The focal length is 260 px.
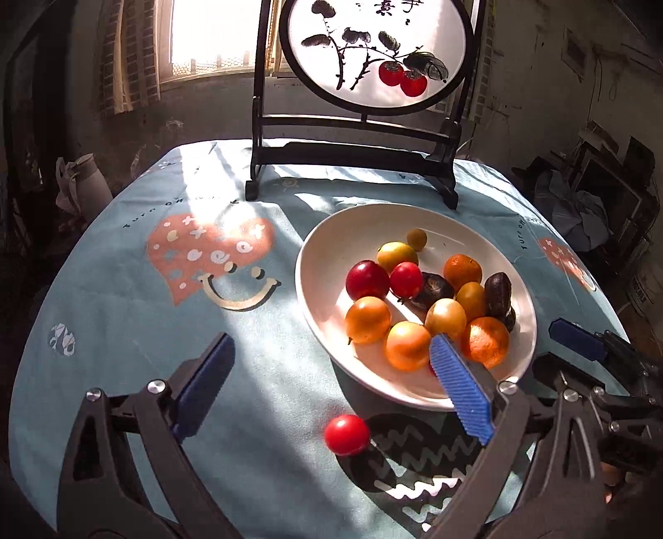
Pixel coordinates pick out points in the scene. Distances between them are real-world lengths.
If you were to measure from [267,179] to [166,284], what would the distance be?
256mm

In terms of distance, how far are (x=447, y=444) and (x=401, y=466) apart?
4.2cm

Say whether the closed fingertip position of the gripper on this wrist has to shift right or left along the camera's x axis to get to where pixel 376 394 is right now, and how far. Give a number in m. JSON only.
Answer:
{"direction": "right", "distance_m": 0.034}

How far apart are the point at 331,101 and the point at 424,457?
0.46 m

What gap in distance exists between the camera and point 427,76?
0.986 feet

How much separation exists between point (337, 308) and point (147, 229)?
25.6 centimetres

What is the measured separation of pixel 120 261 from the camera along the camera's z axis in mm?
219

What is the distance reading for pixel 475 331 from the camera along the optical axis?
7.07 inches

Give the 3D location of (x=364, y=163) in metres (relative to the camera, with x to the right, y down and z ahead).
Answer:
(0.057, -0.173, 0.416)

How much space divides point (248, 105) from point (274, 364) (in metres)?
0.97

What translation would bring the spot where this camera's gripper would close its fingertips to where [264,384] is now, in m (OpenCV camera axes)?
(-0.050, 0.057, 0.041)

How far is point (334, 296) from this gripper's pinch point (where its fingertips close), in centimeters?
10.4

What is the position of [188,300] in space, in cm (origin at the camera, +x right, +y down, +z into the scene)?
(-13.4, 3.5, 21.0)

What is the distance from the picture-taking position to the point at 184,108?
75.6 cm

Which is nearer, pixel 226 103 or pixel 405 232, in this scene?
pixel 405 232

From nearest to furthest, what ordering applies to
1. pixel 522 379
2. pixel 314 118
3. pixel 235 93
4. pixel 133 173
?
pixel 522 379
pixel 314 118
pixel 133 173
pixel 235 93

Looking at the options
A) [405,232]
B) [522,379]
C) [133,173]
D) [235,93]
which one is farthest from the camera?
[235,93]

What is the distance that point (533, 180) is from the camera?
2.792ft

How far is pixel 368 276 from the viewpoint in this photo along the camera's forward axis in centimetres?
21.2

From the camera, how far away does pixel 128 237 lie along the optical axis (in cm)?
24.5

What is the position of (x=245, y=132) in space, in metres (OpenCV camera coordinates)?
(-0.343, -0.517, 0.879)

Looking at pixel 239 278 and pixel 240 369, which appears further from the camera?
pixel 239 278

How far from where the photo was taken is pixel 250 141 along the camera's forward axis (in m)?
0.53

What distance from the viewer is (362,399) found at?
0.17 meters

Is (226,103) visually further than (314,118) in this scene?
Yes

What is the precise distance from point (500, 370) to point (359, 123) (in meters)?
0.39

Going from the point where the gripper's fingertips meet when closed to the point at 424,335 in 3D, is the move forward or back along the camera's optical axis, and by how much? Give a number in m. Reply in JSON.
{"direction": "forward", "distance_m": 0.041}
